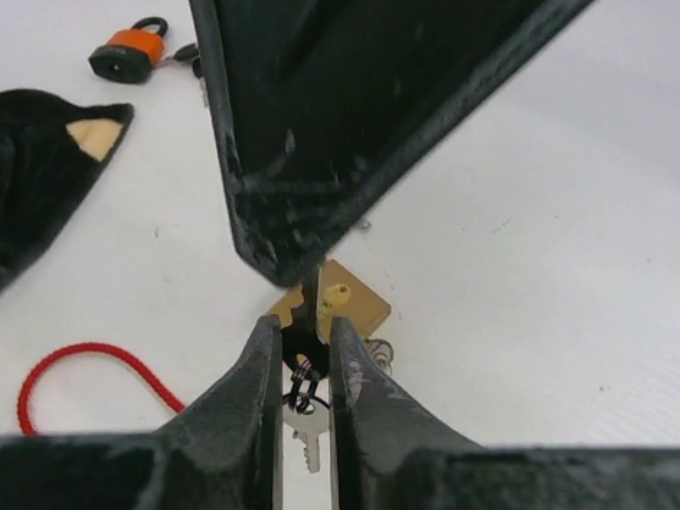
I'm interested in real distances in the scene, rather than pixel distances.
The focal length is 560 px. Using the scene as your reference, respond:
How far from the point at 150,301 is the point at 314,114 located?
27.1 centimetres

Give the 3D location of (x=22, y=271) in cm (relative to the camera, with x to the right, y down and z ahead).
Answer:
(-19.8, 1.0, 34.1)

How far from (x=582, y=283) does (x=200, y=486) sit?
0.304m

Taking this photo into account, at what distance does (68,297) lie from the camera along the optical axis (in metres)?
0.330

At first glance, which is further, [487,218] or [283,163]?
[487,218]

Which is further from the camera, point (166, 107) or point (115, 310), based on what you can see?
point (166, 107)

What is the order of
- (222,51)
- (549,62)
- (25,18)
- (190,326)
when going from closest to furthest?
(222,51) < (190,326) < (549,62) < (25,18)

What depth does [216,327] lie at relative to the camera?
1.023 feet

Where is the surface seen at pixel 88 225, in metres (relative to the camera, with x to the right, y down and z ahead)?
(-0.164, -0.019, 0.359)

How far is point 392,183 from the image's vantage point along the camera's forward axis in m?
0.083

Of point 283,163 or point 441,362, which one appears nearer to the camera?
point 283,163

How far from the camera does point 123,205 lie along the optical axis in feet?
1.201

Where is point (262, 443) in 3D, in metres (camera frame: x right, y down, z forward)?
(-0.010, 0.025, 0.074)

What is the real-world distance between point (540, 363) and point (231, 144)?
245 mm

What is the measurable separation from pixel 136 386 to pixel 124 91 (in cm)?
24.4

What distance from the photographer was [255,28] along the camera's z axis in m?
0.076

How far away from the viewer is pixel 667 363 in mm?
283

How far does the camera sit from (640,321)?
0.296 metres

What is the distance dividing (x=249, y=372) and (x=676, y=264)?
290mm

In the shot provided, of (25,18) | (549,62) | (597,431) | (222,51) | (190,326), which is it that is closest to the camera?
(222,51)

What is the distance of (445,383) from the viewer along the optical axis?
0.285m

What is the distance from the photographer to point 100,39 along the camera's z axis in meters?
0.466
